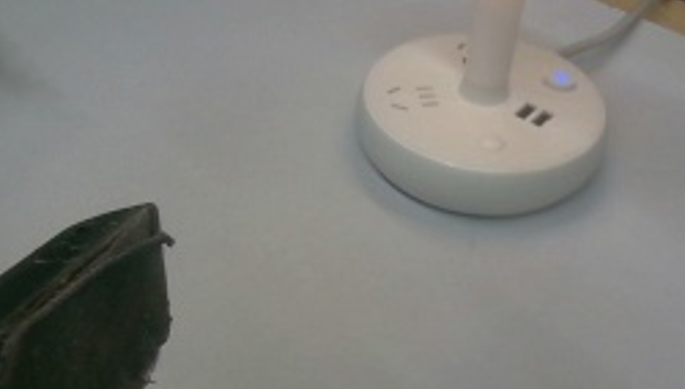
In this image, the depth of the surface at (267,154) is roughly 291 millimeters.
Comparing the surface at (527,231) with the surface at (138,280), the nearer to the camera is the surface at (138,280).
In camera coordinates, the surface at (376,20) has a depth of 388 millimeters.
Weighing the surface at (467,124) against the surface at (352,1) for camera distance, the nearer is the surface at (467,124).
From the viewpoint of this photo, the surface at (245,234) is 254 millimeters away.
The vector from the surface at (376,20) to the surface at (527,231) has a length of 197 millimeters.
